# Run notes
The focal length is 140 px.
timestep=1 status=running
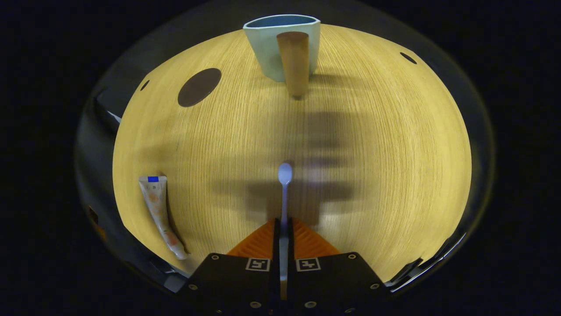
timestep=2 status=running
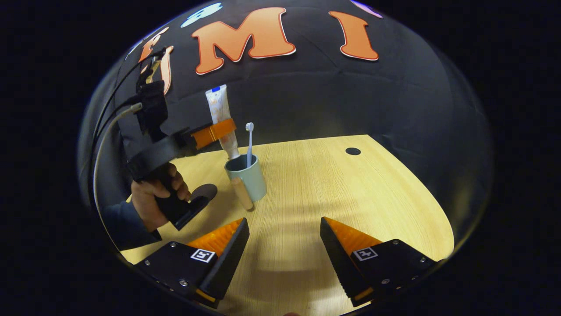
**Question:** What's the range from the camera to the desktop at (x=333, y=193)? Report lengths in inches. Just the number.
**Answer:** 11.5

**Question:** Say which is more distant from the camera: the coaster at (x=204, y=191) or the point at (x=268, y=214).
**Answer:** coaster at (x=204, y=191)

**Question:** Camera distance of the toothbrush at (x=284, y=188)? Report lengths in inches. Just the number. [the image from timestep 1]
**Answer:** 5.5

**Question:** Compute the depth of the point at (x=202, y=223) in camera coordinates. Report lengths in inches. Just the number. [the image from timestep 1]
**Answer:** 5.9

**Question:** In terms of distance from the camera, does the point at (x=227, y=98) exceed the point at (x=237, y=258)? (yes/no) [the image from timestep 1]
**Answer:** yes

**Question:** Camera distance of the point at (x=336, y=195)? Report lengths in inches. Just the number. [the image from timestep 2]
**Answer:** 11.2

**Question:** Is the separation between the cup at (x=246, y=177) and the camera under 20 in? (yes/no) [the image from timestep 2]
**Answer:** yes

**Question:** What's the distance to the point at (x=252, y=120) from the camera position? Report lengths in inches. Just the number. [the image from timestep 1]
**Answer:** 6.0

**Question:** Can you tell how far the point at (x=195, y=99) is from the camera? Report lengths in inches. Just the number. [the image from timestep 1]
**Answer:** 6.7

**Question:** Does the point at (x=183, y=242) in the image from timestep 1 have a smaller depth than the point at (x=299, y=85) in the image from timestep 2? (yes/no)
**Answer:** yes

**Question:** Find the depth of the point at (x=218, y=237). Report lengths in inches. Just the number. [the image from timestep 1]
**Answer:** 5.7

